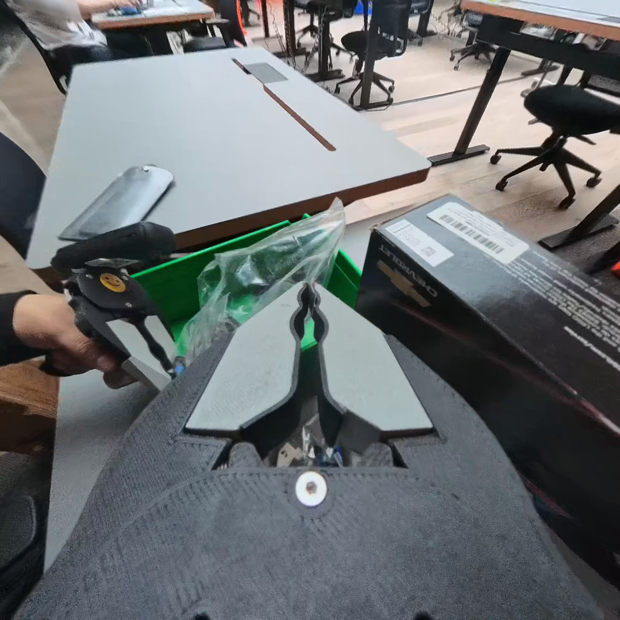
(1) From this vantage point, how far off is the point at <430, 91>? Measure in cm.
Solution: Estimated at 294.8 cm.
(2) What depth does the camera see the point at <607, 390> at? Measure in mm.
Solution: Roughly 101 mm.
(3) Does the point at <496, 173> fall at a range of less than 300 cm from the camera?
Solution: yes
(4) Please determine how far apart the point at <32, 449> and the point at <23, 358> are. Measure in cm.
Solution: Around 87.3 cm.
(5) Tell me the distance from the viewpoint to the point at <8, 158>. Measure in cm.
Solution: Roughly 81.9 cm.
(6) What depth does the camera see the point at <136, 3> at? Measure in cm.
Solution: The point at <136, 3> sits about 178.9 cm away.
